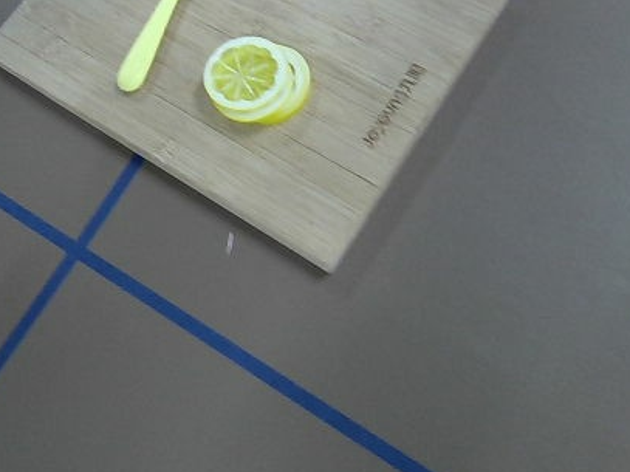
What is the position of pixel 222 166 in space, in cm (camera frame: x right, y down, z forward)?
(-6.5, -4.9, 49.8)

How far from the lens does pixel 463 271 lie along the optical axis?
470 millimetres

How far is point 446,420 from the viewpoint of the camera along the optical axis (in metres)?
0.45

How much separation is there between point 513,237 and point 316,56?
0.19m

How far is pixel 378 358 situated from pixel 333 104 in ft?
0.58

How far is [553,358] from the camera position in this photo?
0.45 meters

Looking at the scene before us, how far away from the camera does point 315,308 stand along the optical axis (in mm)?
475

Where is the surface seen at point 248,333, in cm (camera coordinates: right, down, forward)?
(-4.4, 6.4, 47.6)

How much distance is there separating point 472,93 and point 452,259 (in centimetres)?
12.1

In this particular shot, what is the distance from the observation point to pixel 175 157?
19.87 inches

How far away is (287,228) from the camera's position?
0.48 meters

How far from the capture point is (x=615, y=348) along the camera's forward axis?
1.460 feet

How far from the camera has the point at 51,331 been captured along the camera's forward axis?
493 millimetres

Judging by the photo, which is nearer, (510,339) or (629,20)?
(510,339)

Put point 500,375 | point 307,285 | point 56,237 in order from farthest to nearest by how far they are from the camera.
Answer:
point 56,237, point 307,285, point 500,375

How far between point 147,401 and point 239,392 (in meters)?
0.06

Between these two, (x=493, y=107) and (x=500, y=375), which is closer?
(x=500, y=375)

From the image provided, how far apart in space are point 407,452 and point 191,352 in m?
0.15

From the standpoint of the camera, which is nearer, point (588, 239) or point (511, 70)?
point (588, 239)

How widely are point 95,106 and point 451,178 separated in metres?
0.27

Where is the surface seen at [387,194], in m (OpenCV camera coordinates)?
(0.049, -0.029, 0.490)

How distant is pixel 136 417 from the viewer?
1.539ft

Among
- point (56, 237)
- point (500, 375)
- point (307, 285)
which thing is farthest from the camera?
point (56, 237)
